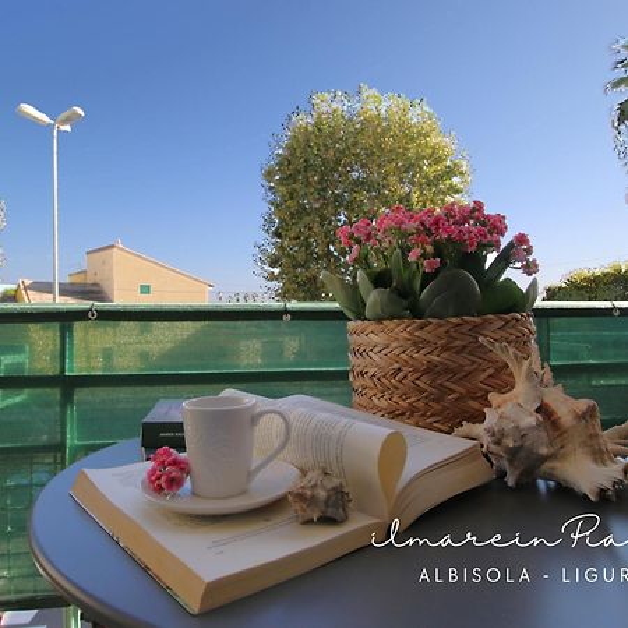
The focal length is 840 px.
depth to the white saucer ... 58.6 cm
the wicker basket depth estimate ... 76.0 cm
distance camera to the spot at pixel (172, 471) ... 61.4 cm
real distance the wicker basket at pixel (433, 366) to the open book at pixel (272, 529) ... 25.2 cm
larger camera distance the open book or the spot at pixel (454, 247) ... the spot at pixel (454, 247)
